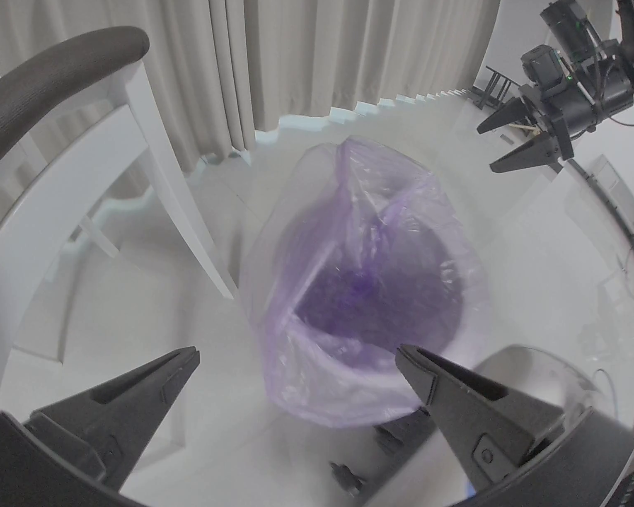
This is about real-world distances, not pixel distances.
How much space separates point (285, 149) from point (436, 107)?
1.269m

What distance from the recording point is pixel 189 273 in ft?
1.467

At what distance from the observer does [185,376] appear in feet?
0.255

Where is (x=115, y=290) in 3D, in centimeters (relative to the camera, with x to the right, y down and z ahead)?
(-48.8, 9.7, 39.0)

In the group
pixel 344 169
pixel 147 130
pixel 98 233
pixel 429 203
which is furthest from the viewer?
pixel 98 233

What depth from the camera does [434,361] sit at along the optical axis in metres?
0.070

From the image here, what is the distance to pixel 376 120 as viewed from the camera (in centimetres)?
95.2

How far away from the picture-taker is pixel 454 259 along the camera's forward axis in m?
0.247

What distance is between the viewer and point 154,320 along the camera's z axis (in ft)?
1.238

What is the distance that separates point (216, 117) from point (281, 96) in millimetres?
318

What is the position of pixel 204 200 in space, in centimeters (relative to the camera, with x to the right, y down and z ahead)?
(-32.6, -15.6, 56.8)

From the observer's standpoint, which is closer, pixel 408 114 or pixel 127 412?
pixel 127 412

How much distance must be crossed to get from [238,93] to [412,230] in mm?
589

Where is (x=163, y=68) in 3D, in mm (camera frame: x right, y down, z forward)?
(-360, -454, 334)

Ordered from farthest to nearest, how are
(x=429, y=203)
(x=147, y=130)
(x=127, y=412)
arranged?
(x=429, y=203) > (x=147, y=130) > (x=127, y=412)

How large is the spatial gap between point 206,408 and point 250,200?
0.513 metres

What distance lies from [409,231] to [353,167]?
11.4 cm

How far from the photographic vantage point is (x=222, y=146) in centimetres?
59.5

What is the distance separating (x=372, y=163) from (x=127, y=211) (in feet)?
2.326

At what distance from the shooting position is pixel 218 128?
1.776 ft

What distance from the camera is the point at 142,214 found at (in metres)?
0.513

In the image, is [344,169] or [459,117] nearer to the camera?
[344,169]

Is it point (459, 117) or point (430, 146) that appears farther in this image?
point (459, 117)
